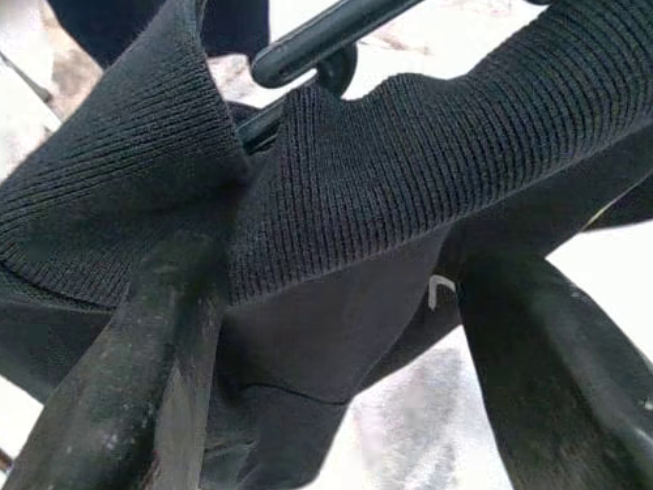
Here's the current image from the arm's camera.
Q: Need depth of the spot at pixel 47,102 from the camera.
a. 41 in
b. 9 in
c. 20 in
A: a
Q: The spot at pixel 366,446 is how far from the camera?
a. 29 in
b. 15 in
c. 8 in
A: a
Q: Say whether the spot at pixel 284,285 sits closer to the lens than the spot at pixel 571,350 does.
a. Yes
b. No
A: b
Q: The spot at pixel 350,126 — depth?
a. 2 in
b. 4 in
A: b
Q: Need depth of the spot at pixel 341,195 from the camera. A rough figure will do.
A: 3 in
